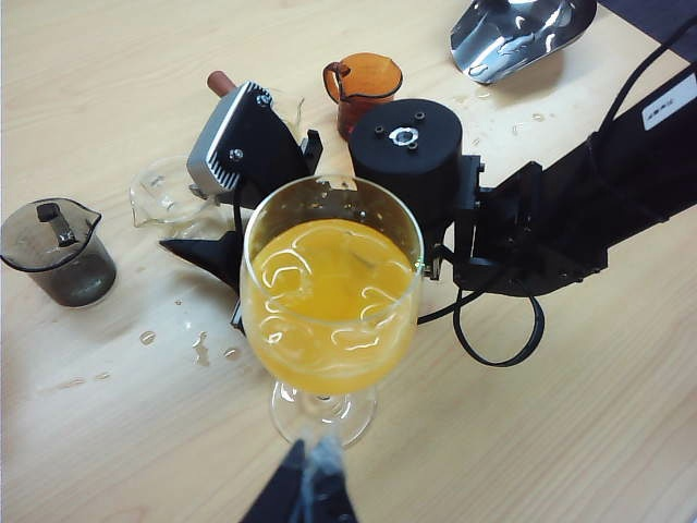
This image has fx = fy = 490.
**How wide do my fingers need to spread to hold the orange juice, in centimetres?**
6.9 centimetres.

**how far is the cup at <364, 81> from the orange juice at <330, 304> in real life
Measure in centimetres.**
29.6 centimetres.

